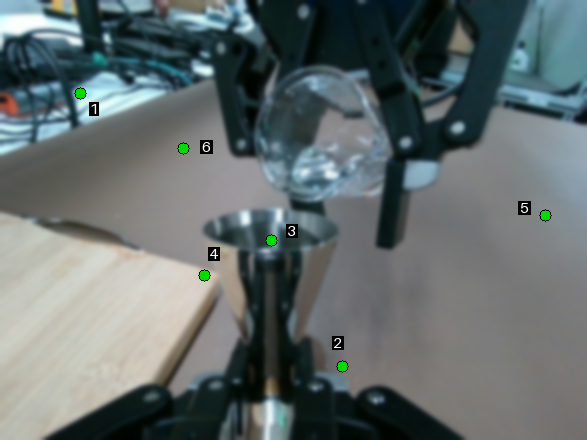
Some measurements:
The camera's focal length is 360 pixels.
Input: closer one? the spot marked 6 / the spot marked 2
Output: the spot marked 2
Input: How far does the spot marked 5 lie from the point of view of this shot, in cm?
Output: 46.7 centimeters
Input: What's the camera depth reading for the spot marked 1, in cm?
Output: 58.3 centimeters
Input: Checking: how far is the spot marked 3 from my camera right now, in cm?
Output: 14.2 centimeters
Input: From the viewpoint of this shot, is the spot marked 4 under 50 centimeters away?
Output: yes
